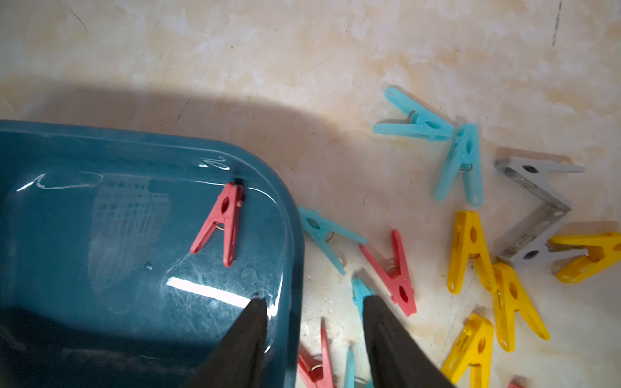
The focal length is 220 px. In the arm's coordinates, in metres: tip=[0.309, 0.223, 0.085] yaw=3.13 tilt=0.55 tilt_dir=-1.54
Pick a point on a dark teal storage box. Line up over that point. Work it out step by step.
Dark teal storage box: at (101, 234)
Where the gripper would land: (319, 272)
Gap right in the image ≈ -0.169 m
Gap up in the image ≈ 0.026 m
Image right, in the arm's axes = (cos(yaw), sin(yaw)) = (cos(3.13), sin(3.13)) = (-1.000, 0.012)
Image up, in the arm's axes = (-sin(yaw), cos(yaw)) = (-0.012, -1.000)
Move = gap right × image right + gap up × image up = -0.169 × (-1.000, 0.012) + 0.026 × (-0.012, -1.000) = (0.169, -0.028) m
New position = tip + move = (0.309, 0.223) + (0.169, -0.028) = (0.478, 0.195) m
Length of the move = √(0.169² + (-0.028)²) = 0.171 m
Lined up before the move (within 0.02 m)? 0.171 ≥ 0.02, so no
